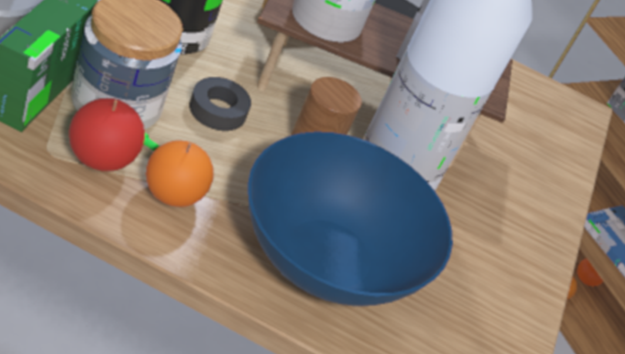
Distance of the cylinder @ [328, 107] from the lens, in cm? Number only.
99.6
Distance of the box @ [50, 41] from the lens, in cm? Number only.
91.2
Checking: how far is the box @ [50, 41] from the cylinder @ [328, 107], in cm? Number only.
26.6
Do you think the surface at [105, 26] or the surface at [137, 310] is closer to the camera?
surface at [105, 26]
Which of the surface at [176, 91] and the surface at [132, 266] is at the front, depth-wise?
surface at [132, 266]
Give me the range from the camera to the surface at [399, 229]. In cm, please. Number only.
98.4
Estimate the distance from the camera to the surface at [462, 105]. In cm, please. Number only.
94.3
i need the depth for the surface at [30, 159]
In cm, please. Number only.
93.1
